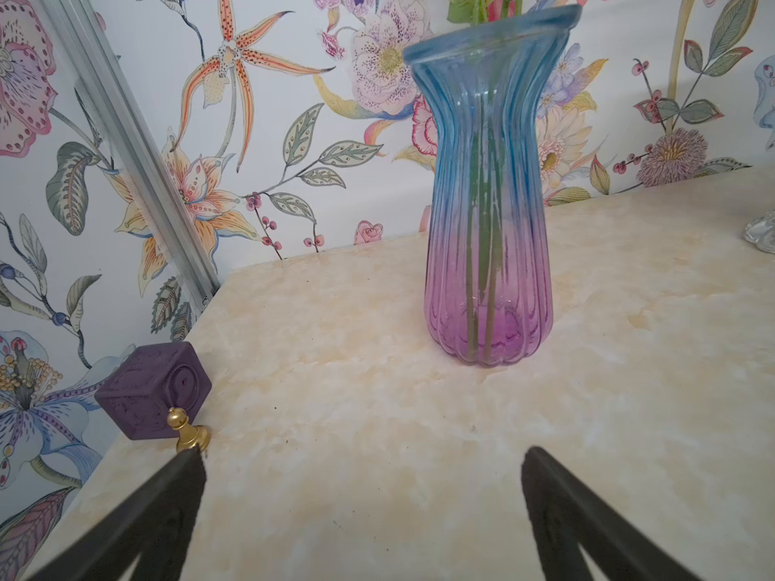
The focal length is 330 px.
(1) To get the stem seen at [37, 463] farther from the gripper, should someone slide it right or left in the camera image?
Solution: Left.
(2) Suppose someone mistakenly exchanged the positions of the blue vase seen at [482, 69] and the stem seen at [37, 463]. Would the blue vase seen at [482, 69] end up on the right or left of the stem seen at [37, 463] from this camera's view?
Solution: Left.
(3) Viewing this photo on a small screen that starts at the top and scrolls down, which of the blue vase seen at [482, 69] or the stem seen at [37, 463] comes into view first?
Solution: The blue vase.
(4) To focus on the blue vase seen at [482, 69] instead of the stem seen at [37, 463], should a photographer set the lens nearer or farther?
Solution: Nearer.
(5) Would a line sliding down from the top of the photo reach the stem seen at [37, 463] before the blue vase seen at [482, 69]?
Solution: No.
